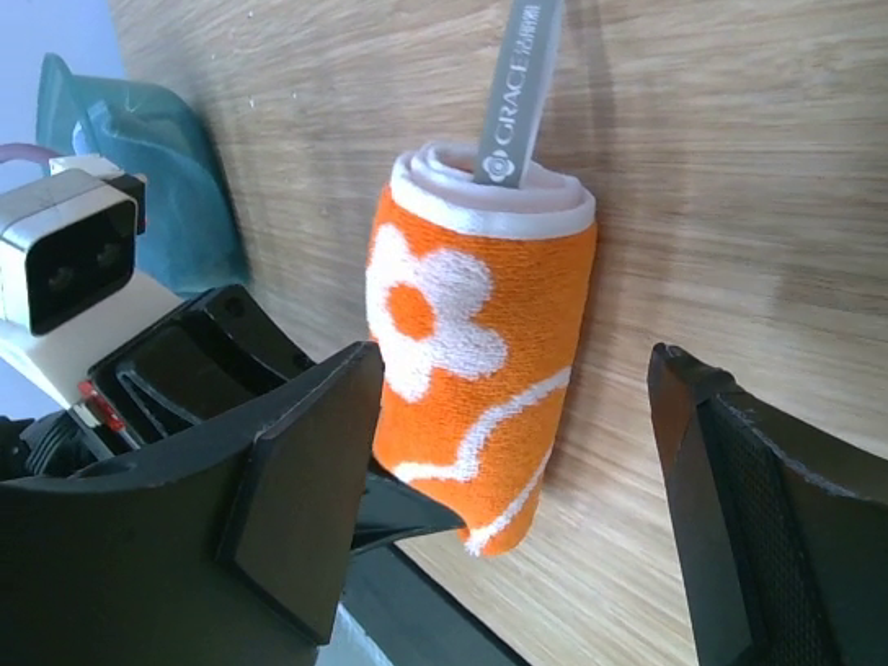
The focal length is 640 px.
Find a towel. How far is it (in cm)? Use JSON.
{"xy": [477, 270], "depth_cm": 16.1}
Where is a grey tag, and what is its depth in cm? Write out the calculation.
Location: (524, 74)
Edges: (495, 76), (548, 87)
Apparent size = √((548 - 495)² + (87 - 76)²) = 54 px
Physical size ≈ 1.3 cm
Distance from the camera = focal length × physical size / apparent size = 640 × 1.3 / 54 = 15.4 cm
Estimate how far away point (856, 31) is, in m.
0.125
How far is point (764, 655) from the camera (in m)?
0.083
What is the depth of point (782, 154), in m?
0.143
